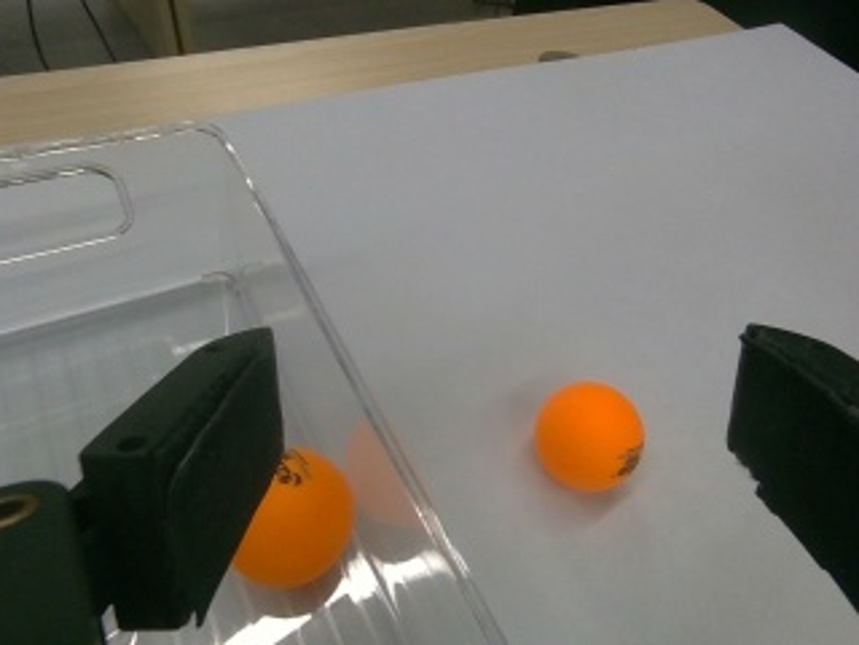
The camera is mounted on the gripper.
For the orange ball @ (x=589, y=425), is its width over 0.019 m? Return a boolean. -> True
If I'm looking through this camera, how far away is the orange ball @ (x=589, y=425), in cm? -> Approximately 20.4 cm.
